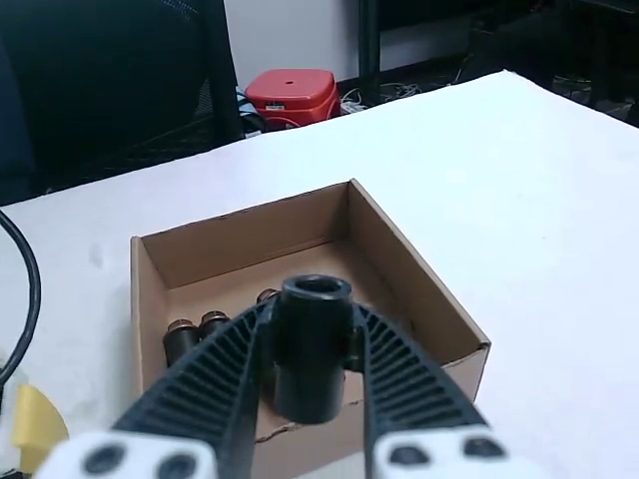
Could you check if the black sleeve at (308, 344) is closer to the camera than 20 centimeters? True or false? True.
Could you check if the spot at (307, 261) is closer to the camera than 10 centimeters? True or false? False.
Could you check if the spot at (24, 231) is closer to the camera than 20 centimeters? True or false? False.
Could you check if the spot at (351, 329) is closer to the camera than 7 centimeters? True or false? False.
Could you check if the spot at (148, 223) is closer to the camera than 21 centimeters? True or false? False.
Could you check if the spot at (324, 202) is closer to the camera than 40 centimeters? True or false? True.
